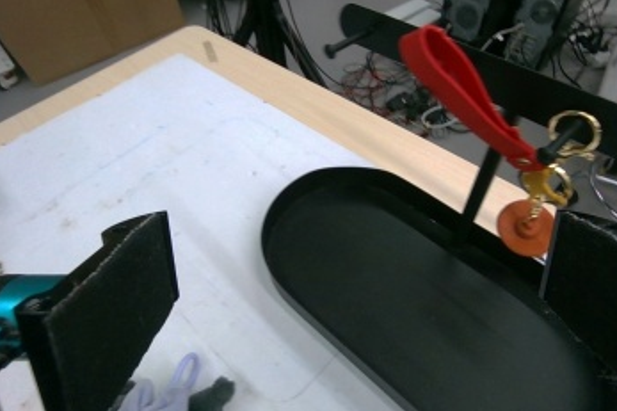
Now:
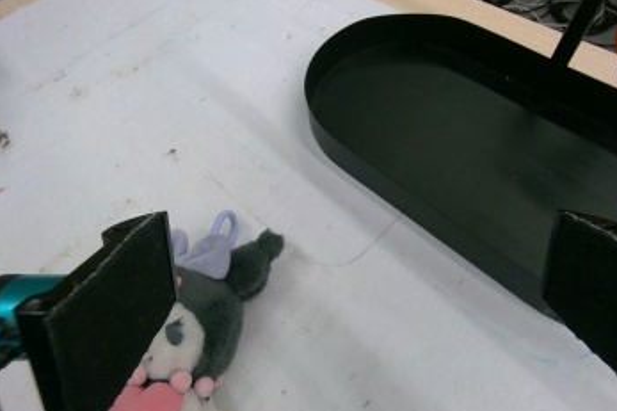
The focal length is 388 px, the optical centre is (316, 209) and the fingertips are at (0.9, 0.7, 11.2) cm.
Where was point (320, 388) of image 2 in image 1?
out of view
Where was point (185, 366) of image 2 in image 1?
out of view
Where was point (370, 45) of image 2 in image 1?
[323, 186]
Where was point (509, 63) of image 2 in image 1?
[434, 209]
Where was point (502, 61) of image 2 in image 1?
[429, 207]
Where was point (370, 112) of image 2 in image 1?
[318, 251]
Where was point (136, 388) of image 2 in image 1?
out of view
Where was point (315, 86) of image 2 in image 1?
[273, 225]
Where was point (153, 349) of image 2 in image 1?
out of view
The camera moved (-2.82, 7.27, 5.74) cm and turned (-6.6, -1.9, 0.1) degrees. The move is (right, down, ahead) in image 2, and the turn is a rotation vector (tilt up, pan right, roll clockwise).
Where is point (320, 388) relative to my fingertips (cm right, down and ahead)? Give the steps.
Same point in image 1: out of view, so can't triangulate
Depth ≈ 20.6 cm
Right of the camera = (x - centre x) × depth / focal length = (320 - 316) × 20.6 / 388 = 0.2 cm
Down from the camera = (y - centre y) × depth / focal length = (388 - 209) × 20.6 / 388 = 9.5 cm
Offset = (right, down, depth) - fingertips = (0.2, 9.5, 20.6) - (0.9, 0.7, 11.2) = (-0.7, 8.8, 9.4) cm
Would the fingertips close on that exact spot? no
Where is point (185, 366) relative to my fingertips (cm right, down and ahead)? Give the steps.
Same point in image 1: out of view, so can't triangulate
Depth ≈ 17.4 cm
Right of the camera = (x - centre x) × depth / focal length = (185 - 316) × 17.4 / 388 = -5.9 cm
Down from the camera = (y - centre y) × depth / focal length = (366 - 209) × 17.4 / 388 = 7.0 cm
Offset = (right, down, depth) - fingertips = (-5.9, 7.0, 17.4) - (0.9, 0.7, 11.2) = (-6.8, 6.3, 6.2) cm
Would the fingertips close on that exact spot? no
